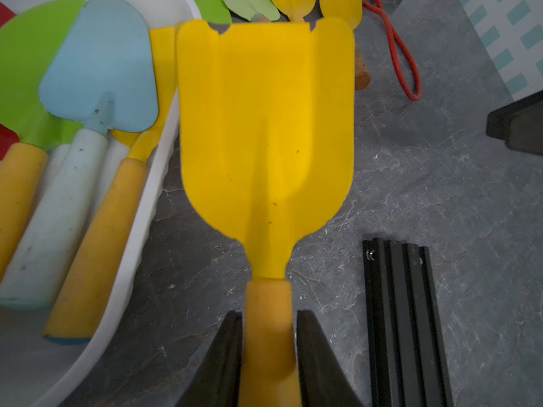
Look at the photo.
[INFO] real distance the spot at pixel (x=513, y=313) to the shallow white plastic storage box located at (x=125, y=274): 0.38 m
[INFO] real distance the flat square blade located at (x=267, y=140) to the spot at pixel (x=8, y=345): 0.17 m
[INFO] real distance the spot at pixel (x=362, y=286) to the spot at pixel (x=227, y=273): 0.12 m
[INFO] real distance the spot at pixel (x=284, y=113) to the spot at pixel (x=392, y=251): 0.16 m
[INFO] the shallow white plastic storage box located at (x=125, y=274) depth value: 0.10 m
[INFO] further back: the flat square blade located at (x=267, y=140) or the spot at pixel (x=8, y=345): the spot at pixel (x=8, y=345)
